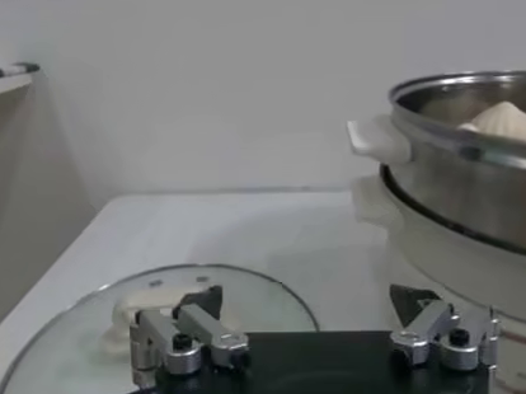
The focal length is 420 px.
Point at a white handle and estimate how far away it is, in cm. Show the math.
Pixel: (379, 142)
Edges: (351, 143), (405, 138)
Size in the image = √((405 - 351)² + (143 - 138)²) = 54 px
Actual size ≈ 4.3 cm
Distance from the camera = focal length × actual size / size in the image = 420 × 4.3 / 54 = 33.4 cm
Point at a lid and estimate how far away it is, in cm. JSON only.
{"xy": [69, 367], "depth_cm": 37.3}
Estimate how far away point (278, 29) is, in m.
0.61
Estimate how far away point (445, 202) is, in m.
0.30
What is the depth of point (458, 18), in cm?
59.5
